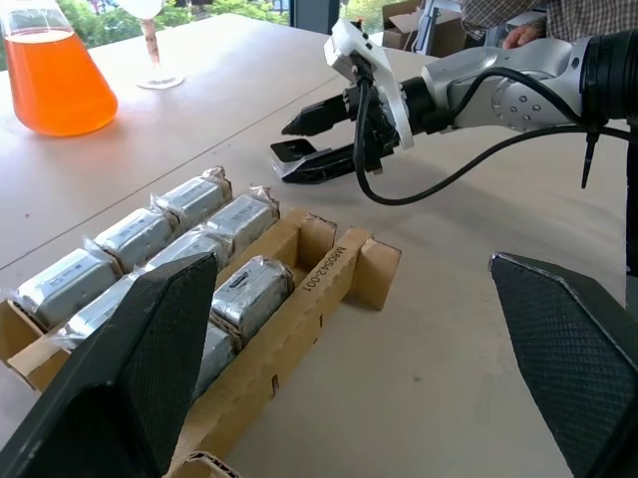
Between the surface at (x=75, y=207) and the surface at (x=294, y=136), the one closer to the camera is the surface at (x=75, y=207).
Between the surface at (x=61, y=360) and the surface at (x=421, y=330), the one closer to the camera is the surface at (x=61, y=360).
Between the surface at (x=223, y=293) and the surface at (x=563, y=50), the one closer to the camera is the surface at (x=223, y=293).
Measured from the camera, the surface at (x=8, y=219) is 12.0 in away.
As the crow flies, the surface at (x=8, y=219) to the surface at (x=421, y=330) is 12.8 in.
